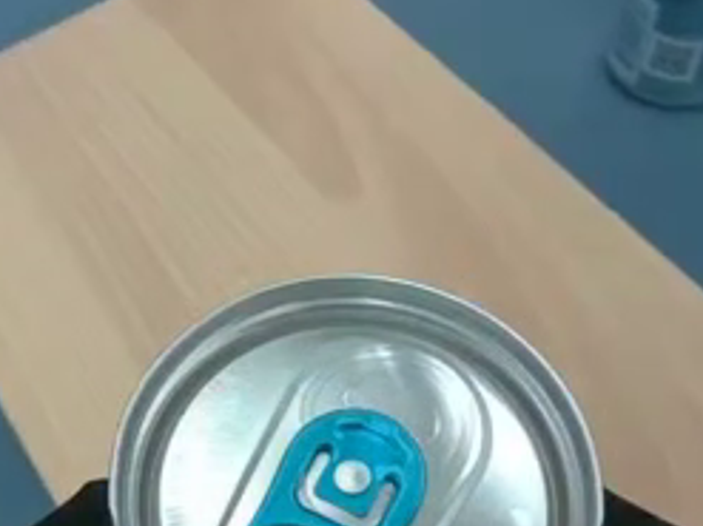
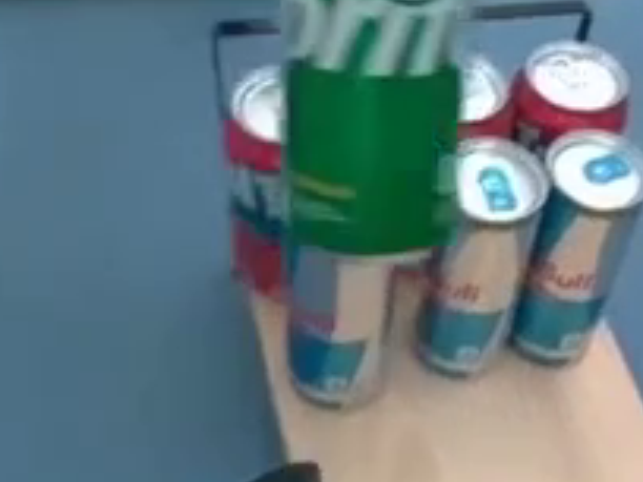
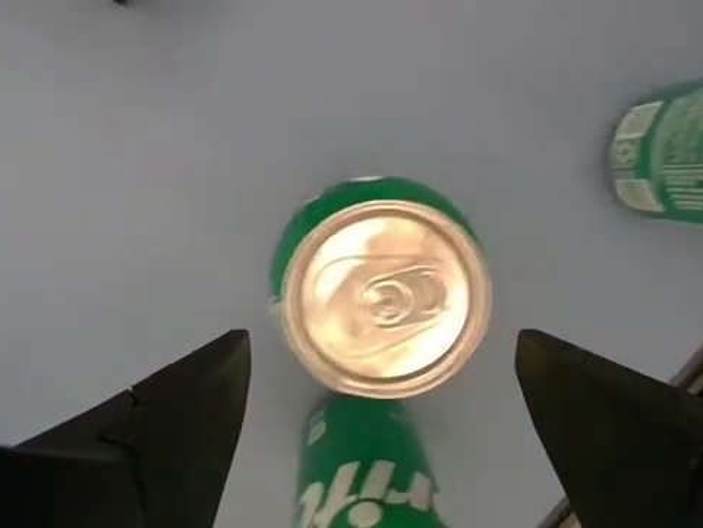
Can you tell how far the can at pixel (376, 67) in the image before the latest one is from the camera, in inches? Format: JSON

{"result_in": 14.1}

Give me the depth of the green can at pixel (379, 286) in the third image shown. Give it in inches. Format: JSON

{"result_in": 4.5}

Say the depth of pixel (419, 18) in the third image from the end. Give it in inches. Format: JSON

{"result_in": 17.3}

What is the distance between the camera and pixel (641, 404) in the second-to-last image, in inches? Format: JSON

{"result_in": 21.5}

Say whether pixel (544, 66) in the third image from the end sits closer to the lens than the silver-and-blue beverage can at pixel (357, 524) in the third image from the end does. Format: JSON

{"result": false}

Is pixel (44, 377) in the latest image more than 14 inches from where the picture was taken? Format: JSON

{"result": false}

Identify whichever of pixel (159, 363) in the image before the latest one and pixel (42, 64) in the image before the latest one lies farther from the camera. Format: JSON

{"result": "pixel (42, 64) in the image before the latest one"}

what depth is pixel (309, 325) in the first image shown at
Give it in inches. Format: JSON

{"result_in": 4.2}

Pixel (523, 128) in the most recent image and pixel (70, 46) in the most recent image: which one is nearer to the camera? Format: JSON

{"result": "pixel (70, 46) in the most recent image"}

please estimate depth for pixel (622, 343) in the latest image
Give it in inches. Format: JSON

{"result_in": 10.3}

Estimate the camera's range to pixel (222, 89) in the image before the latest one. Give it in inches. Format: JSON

{"result_in": 30.1}

